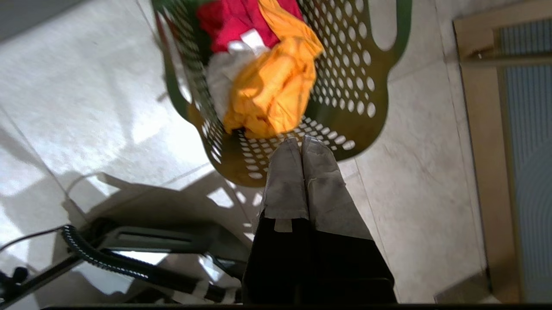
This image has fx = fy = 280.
What distance is the clothes at (267, 85) from the camera at in centimeters? Answer in a sentence.
=> The clothes at (267, 85) sit about 52.8 centimetres away.
Let me know the depth of pixel (411, 174). [centimeters] Answer in a sentence.
=> The camera is 83.4 centimetres from pixel (411, 174).
If I'm looking through this camera, how far away is pixel (184, 185) in centimeters? Tell me briefly.
=> Close to 69.0 centimetres.
Guess how far pixel (343, 104) is from the lens. [centimeters] Tell me briefly.
=> Close to 53.2 centimetres.
